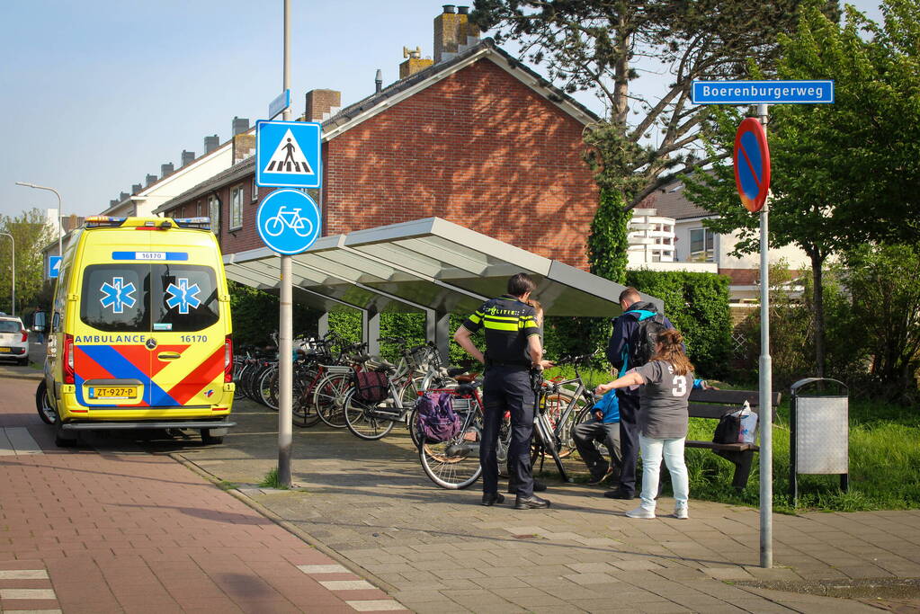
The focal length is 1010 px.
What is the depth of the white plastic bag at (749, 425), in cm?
875.8
